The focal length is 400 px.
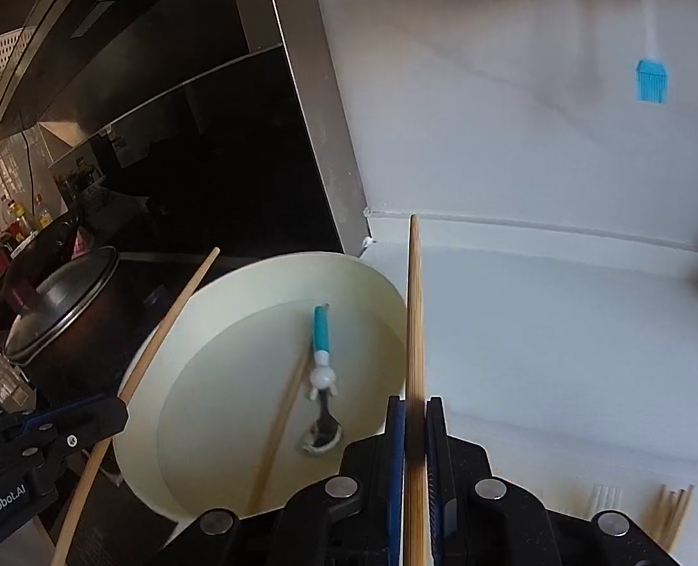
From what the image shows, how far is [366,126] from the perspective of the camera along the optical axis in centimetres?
46.1

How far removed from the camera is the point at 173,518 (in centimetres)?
21.0

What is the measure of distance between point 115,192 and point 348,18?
59.3 cm

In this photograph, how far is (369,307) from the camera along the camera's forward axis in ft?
1.292

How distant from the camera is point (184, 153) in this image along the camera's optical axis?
0.524 metres

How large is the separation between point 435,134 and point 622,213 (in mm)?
234

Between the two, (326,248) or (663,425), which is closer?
(663,425)

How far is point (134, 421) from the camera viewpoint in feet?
1.062

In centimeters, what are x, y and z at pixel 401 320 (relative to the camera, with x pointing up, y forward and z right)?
(-3.1, 32.7, 4.4)

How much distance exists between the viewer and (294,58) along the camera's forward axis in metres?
0.367

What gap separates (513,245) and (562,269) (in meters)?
0.069

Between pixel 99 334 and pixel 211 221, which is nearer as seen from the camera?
pixel 99 334

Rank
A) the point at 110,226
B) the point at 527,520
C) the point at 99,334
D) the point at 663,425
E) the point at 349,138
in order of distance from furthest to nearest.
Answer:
1. the point at 110,226
2. the point at 349,138
3. the point at 99,334
4. the point at 663,425
5. the point at 527,520

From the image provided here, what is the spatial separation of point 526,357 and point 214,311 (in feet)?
1.099

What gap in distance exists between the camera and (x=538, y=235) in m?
0.426

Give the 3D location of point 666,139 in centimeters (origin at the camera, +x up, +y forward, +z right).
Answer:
(16.0, 28.6, 31.2)

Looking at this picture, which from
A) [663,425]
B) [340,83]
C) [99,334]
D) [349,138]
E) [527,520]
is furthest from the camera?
[349,138]

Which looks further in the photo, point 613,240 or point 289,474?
point 613,240

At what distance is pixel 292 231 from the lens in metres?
0.518

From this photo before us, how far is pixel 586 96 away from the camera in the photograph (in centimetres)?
31.2

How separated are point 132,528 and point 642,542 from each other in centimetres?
41.3

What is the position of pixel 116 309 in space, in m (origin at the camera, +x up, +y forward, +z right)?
(-0.022, 0.375, -0.254)

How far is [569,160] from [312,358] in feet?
1.115
